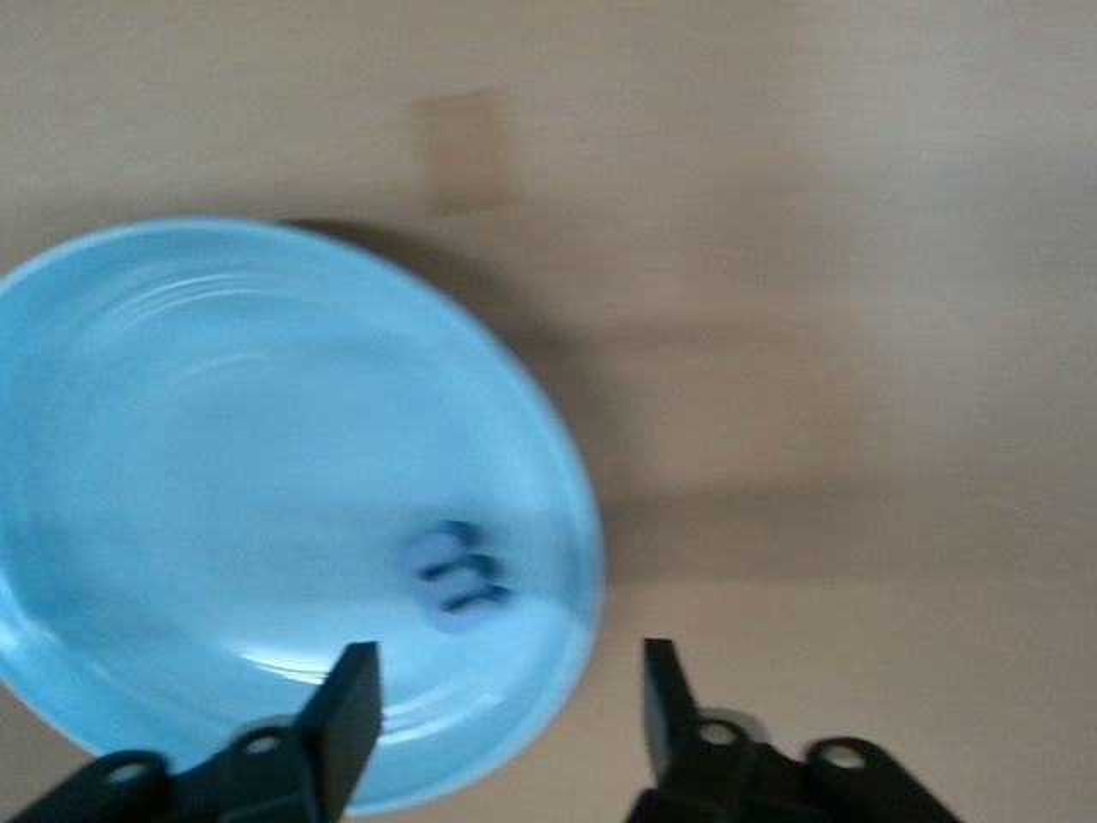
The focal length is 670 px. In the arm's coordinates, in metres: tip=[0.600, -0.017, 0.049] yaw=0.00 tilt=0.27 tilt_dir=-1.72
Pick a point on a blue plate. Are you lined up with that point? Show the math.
Blue plate: at (276, 458)
Spot straight below the gripper: (526, 564)
Gap right in the picture ≈ -0.075 m
Gap up in the picture ≈ 0.035 m
Picture right, in the arm's axes = (cos(yaw), sin(yaw)) = (cos(0.00), sin(0.00)) = (1.000, 0.000)
Picture up, in the arm's axes = (-sin(yaw), cos(yaw)) = (0.000, 1.000)
Move = gap right · picture right + gap up · picture up = -0.075 · (1.000, 0.000) + 0.035 · (0.000, 1.000) = (-0.075, 0.035) m
New position = tip + move = (0.600, -0.017) + (-0.075, 0.035) = (0.525, 0.018) m
Distance to move = √((-0.075)² + 0.035²) = 0.083 m
Lined up (within 0.02 m)? 0.083 ≥ 0.02, so no
